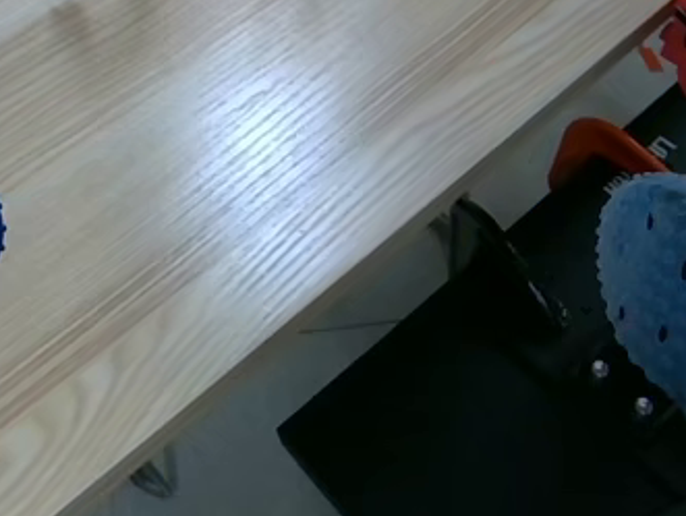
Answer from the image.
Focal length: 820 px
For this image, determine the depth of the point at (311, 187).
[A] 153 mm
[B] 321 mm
B
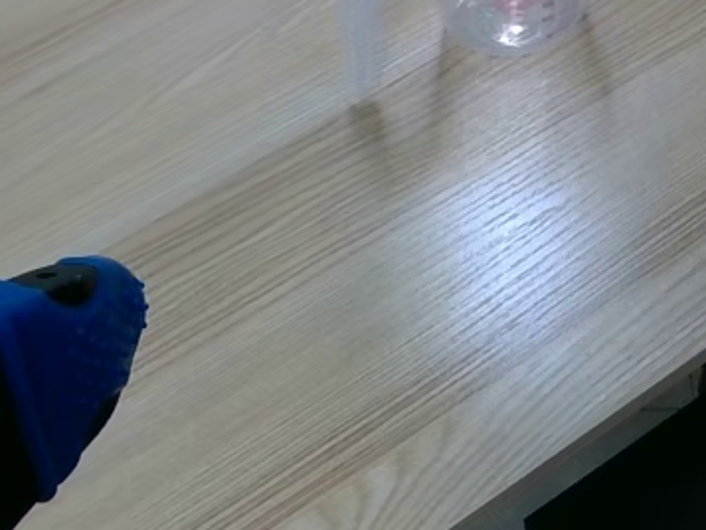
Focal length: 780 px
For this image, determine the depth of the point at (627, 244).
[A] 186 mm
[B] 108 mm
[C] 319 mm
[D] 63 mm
C
